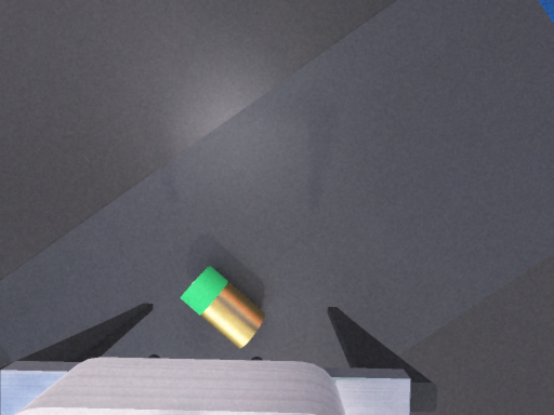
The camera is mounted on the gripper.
Determine if the end effector, advanced 0.01 meters along its pointing direction, would still be short of the battery at (224, 307). Yes or no?
Answer: Yes
Do we move right or left to line up with the battery at (224, 307)?
Answer: Left
Give the distance from the end effector fingertips to the point at (216, 79).
Answer: Approximately 0.187 meters
How far must the jaws travel forward to reach the level of the point at (297, 272)?
Answer: Approximately 0.062 meters
From the wrist camera's point of view, how high or low is the point at (488, 111) relative to the gripper's aim?
Answer: Up 0.144 meters
The gripper should point straight at the point at (297, 272). How far must it move in each in-plane direction?
Answer: Right 0.040 meters; up 0.006 meters
What's the lateral misalignment of the point at (488, 111) relative to the jaws?
Answer: Right 0.202 meters
How far should the end effector advance along its axis to be level with the point at (488, 111)?
Answer: Approximately 0.059 meters
